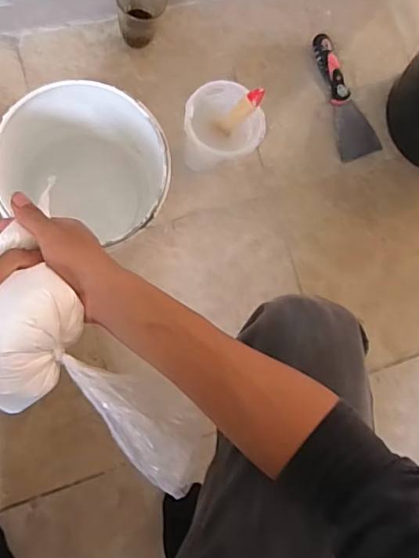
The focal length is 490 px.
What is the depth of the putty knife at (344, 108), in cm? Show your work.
Opposite edges: (316, 35), (364, 157)
Physical size across the line of sight ≈ 20.4 cm
Apparent size = √((364 - 316)² + (157 - 35)²) = 131 px
Distance = focal length × physical size / apparent size = 490 × 20.4 / 131 = 76.3 cm
